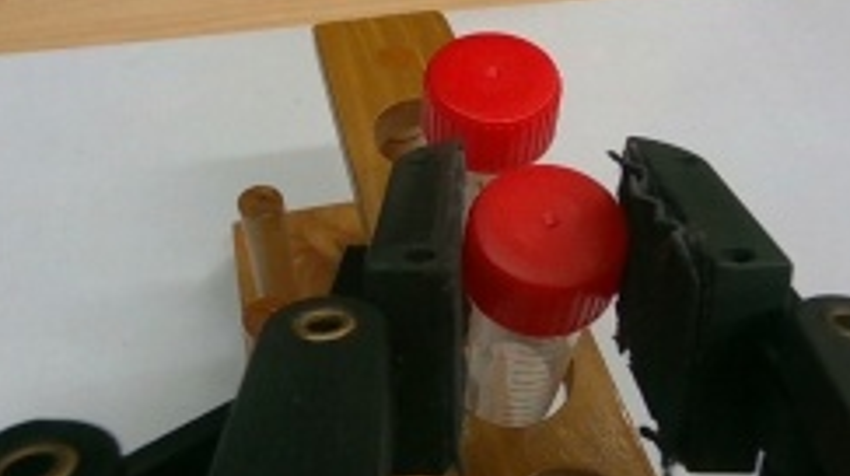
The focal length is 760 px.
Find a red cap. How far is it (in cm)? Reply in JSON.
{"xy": [547, 225], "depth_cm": 8.4}
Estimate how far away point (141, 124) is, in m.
0.282
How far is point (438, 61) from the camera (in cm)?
10.2
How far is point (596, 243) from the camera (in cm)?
8.4
